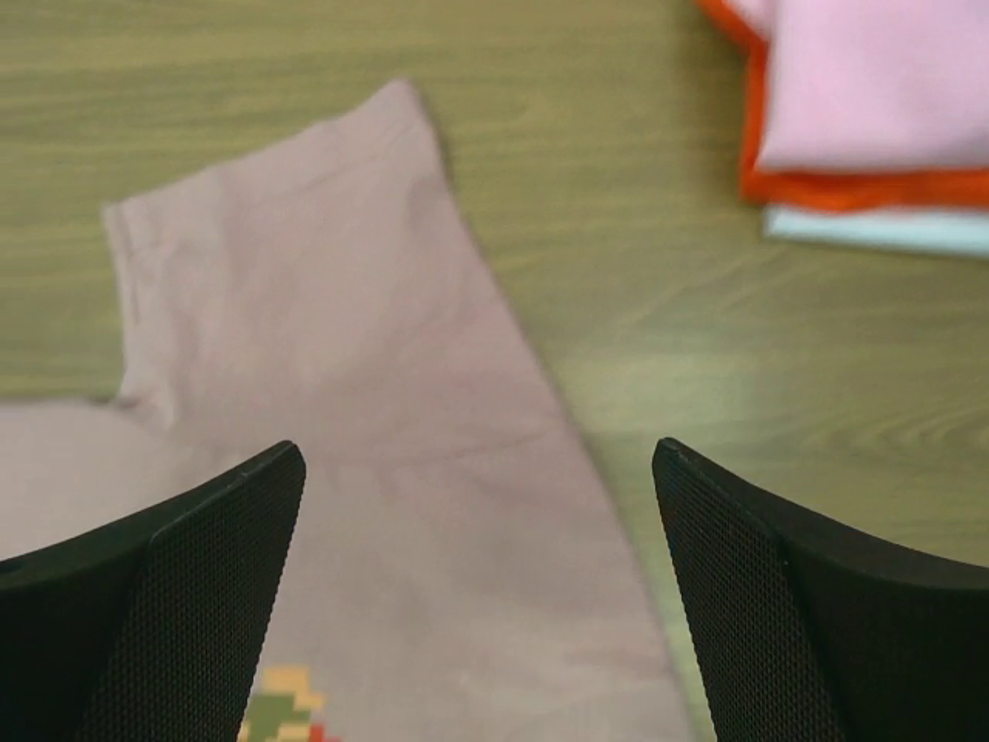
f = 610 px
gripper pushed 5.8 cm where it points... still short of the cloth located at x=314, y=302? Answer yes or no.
yes
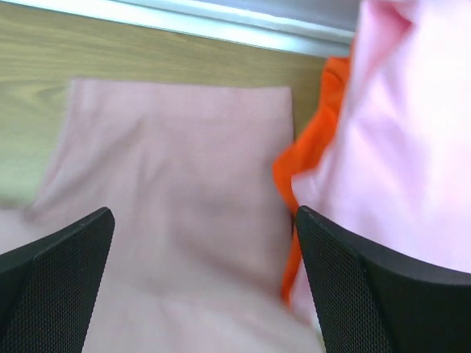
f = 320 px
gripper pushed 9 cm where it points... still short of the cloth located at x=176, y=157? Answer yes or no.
no
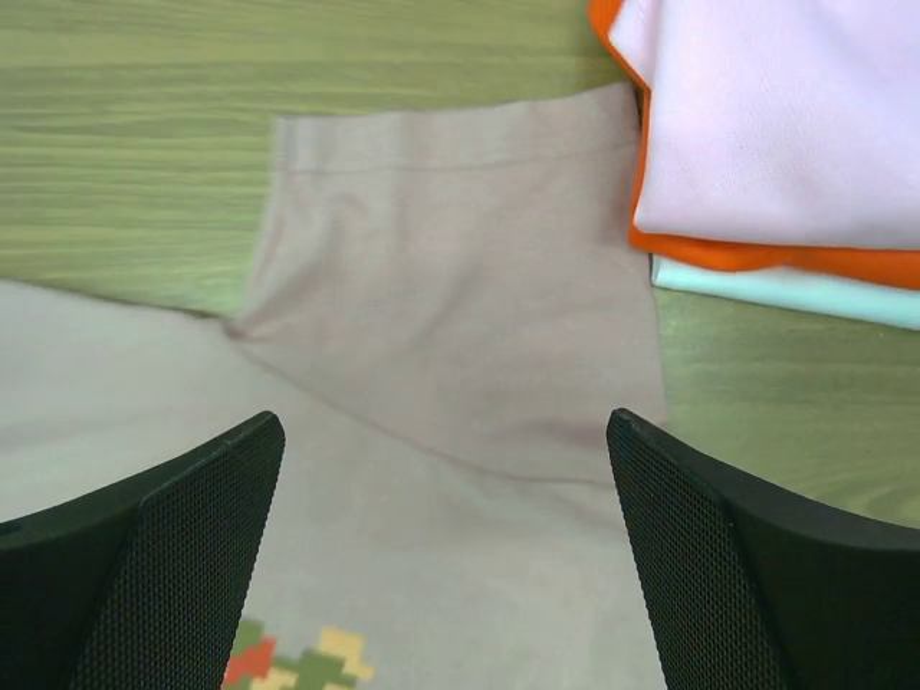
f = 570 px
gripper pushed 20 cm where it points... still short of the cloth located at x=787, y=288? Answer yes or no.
no
